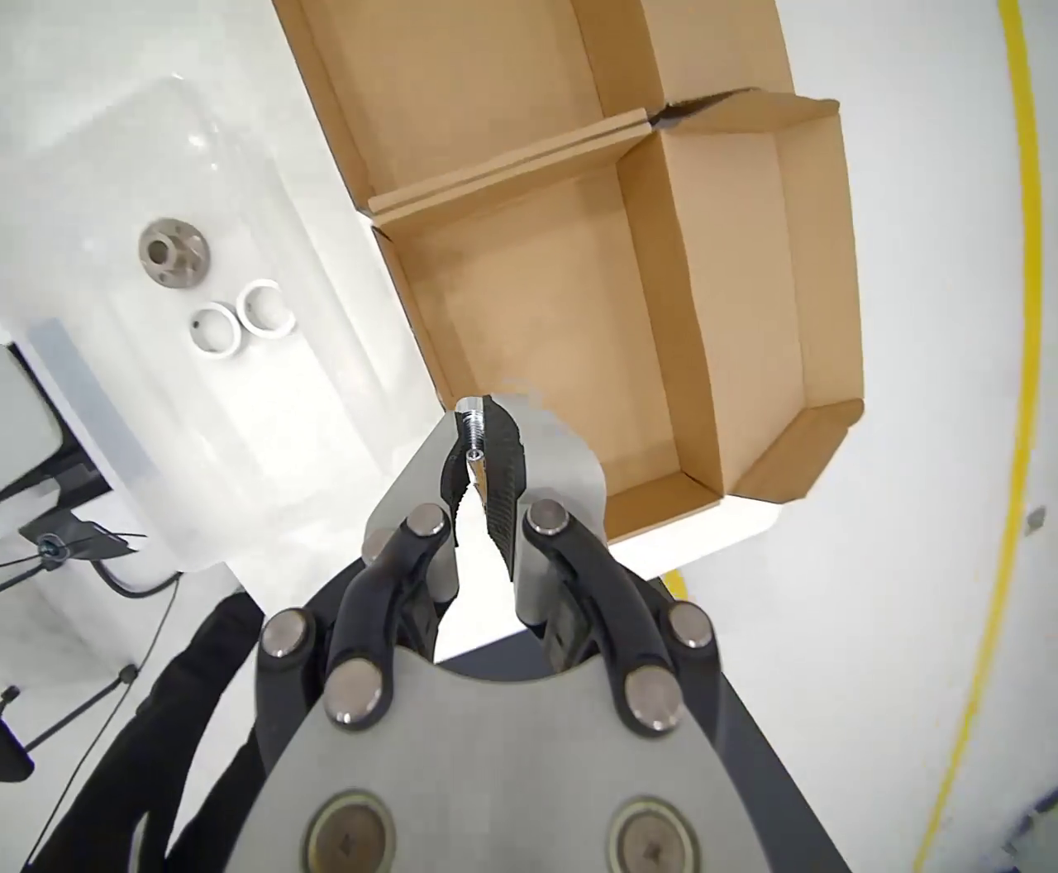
I'd like the distance from the camera to the flange seen at <172, 250>. Round it. 30 cm
Does the flange seen at <172, 250> measure wider than 10 cm across? True or false? false
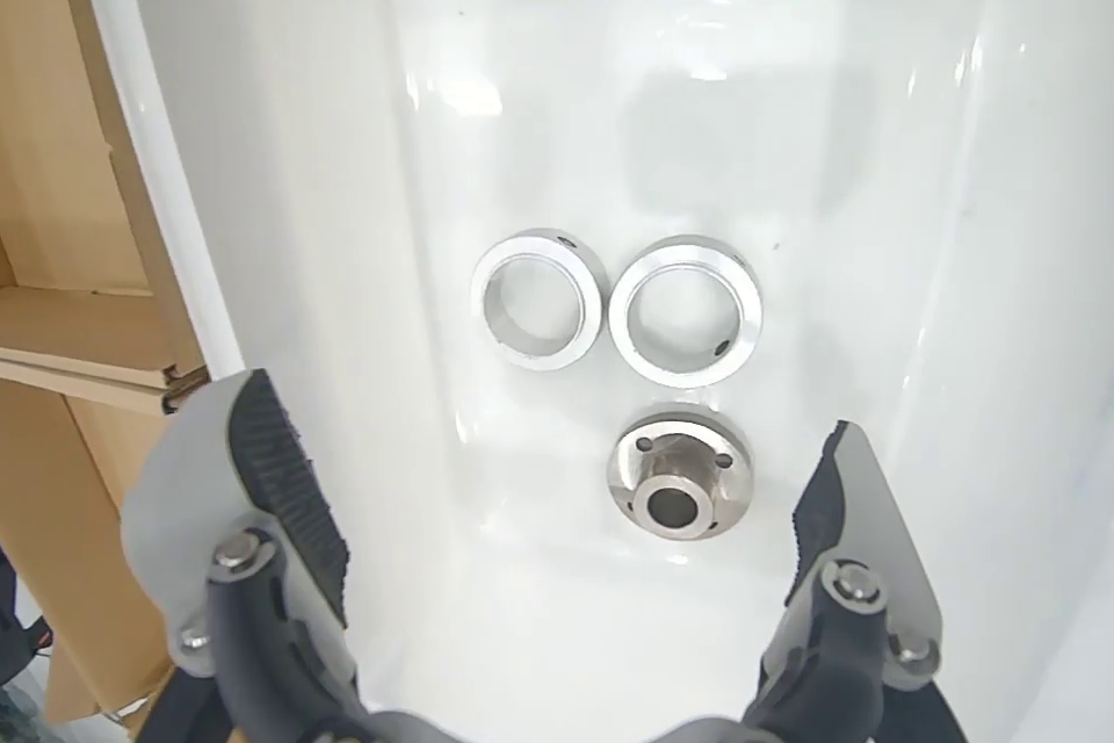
I'd like the distance from the camera to the flanged metal hub seen at <682, 484>. Round it. 20 cm
Does the flanged metal hub seen at <682, 484> measure wider than 10 cm across? True or false? false
